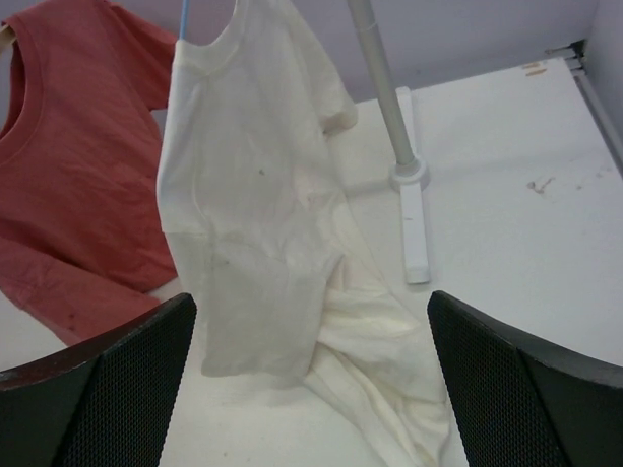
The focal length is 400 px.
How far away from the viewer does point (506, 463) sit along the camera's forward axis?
0.09 meters

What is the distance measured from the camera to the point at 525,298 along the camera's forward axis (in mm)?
464

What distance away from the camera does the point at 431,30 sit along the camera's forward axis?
0.67 meters

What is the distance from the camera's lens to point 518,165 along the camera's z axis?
567mm

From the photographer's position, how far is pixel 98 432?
0.08 meters

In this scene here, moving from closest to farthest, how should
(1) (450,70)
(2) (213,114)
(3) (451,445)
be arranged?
(2) (213,114) → (3) (451,445) → (1) (450,70)

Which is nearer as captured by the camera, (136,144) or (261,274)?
(261,274)

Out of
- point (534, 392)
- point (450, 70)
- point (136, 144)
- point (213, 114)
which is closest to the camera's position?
point (534, 392)

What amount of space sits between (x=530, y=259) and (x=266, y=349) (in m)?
0.34

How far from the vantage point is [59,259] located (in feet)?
1.66

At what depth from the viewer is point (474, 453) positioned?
0.11 m

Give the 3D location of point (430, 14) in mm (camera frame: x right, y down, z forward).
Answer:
(192, -354, 647)

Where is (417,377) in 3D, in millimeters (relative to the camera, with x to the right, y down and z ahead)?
(116, 158, 434)

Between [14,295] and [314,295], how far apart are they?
33.5cm

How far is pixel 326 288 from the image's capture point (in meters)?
0.52

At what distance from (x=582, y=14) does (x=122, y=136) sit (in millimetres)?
740

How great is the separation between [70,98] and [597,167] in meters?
0.70

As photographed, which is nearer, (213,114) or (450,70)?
(213,114)

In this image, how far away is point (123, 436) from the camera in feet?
0.31

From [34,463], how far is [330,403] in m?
0.44

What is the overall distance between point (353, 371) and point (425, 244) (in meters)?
0.19

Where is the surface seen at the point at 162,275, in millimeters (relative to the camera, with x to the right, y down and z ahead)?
(-240, 68, 640)

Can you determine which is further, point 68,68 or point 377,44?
point 68,68
